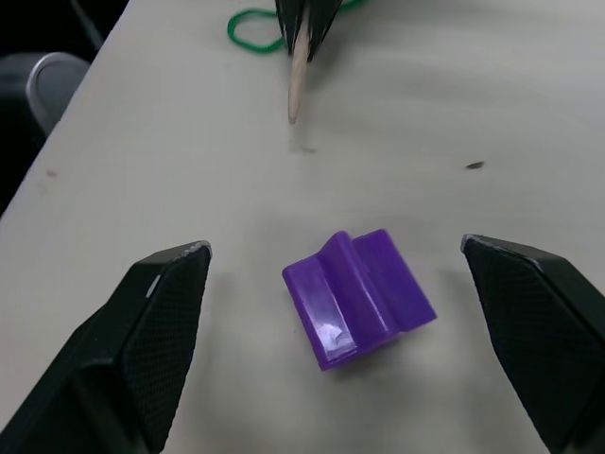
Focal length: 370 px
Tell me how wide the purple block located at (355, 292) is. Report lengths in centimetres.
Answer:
3.2 cm
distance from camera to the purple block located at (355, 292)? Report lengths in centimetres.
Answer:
9.3 cm
